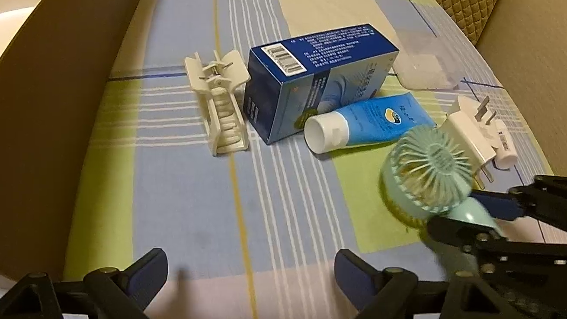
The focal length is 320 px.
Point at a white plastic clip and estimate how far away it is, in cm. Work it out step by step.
Position in the image: (213, 82)
Endpoints: (214, 60), (240, 150)
Span in the image = sqrt((240 - 214)^2 + (150 - 60)^2) = 94 px
Physical span ≈ 6.8 cm
Distance from the camera = focal length * physical span / span in the image = 320 * 6.8 / 94 = 23.1 cm
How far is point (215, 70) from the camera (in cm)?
21.8
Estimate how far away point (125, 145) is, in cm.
22.8
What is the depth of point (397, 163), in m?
0.202
